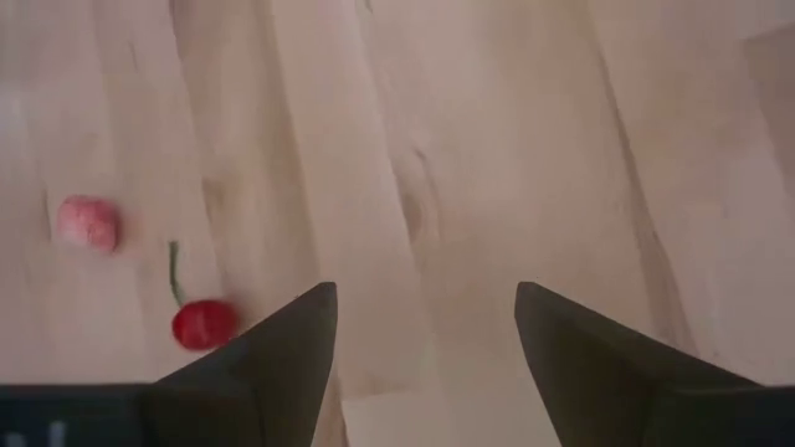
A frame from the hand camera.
<question>distance left right from fingers to the fruit at (x=87, y=224)? A rough figure will do.</question>
<answer>16 cm left</answer>
<question>What distance along the pointing axis separates the jaws from the fruit at (x=87, y=224)? A rough figure will do.</question>
<answer>8 cm</answer>
